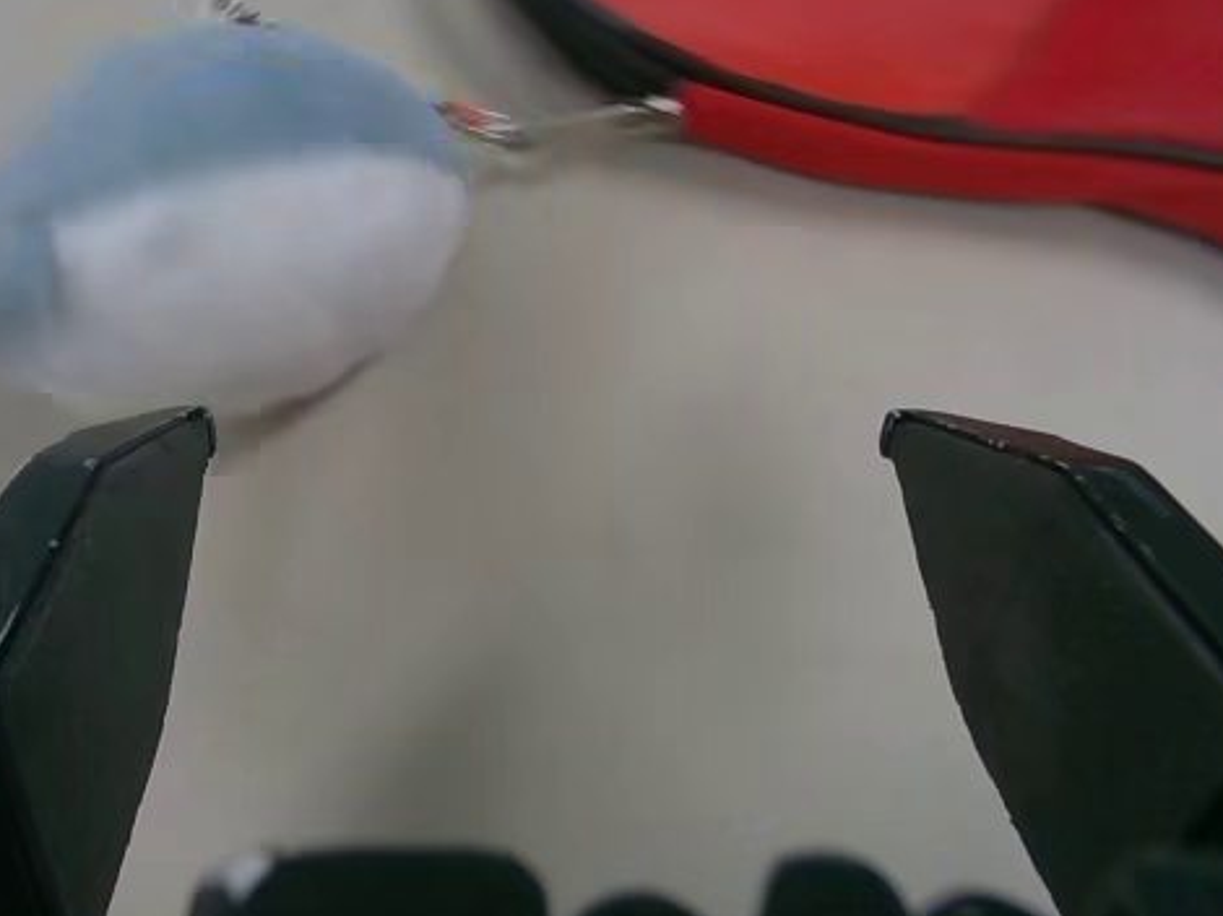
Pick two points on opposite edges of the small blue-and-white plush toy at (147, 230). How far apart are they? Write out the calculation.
True span ≈ 6.0 cm
Edge pixels: (38, 128), (317, 389)
Span in the image = √((317 − 38)² + (389 − 128)²) = 382 px
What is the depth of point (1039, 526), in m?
0.078
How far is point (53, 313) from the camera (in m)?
0.140
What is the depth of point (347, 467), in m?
0.177
